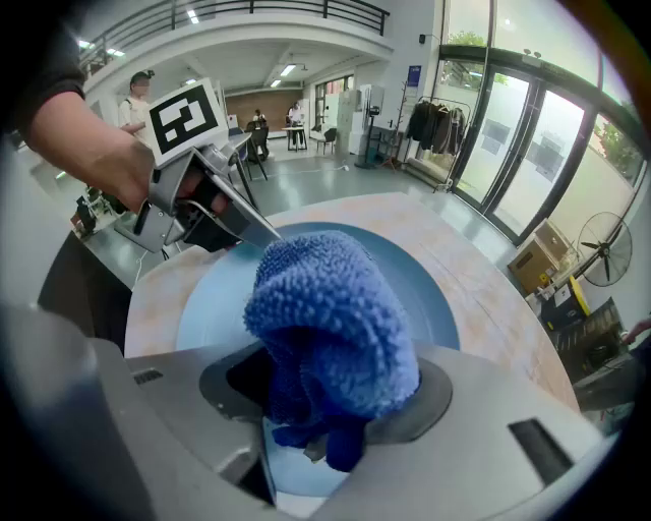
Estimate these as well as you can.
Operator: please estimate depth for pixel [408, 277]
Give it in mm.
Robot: About 162 mm
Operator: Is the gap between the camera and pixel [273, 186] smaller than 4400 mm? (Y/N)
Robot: Y
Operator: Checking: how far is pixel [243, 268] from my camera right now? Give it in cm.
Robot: About 16.1 cm
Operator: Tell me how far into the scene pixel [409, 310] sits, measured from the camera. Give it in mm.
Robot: About 146 mm
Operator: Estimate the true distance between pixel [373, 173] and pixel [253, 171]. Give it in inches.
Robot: About 84.8 in
